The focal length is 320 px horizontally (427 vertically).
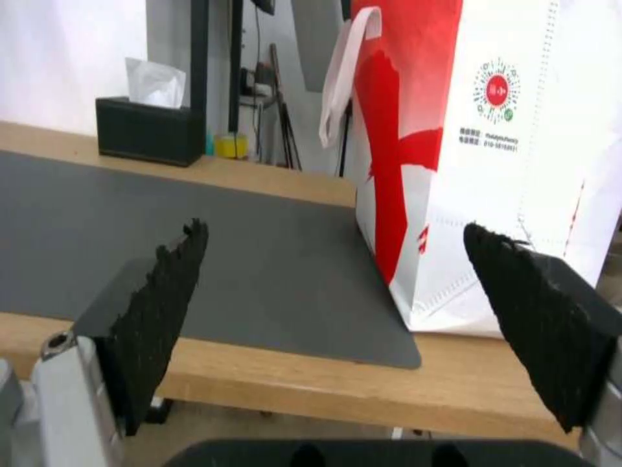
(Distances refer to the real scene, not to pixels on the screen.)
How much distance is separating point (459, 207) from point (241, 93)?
6.383ft

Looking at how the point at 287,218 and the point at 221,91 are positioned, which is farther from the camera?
the point at 221,91

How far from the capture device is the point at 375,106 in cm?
38.3

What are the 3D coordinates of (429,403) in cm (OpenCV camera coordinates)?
(11.6, 12.6, 30.9)

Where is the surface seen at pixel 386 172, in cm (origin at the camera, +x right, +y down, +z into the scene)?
(8.9, -5.5, 37.8)

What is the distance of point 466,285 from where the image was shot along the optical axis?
1.156 ft

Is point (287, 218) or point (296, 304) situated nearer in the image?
point (296, 304)

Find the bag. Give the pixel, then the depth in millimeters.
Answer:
(493, 163), 320 millimeters

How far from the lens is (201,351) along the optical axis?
0.311 m

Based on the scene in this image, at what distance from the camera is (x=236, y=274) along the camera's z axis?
421 mm

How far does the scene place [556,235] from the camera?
34.1 cm

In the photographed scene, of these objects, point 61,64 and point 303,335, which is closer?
point 303,335

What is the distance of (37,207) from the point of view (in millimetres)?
474

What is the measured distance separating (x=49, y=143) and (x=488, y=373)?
94.2cm

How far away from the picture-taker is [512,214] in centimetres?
33.4

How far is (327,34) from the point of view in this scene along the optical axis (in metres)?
1.754

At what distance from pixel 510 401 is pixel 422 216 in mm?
170

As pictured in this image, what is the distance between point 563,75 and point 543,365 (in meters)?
0.303
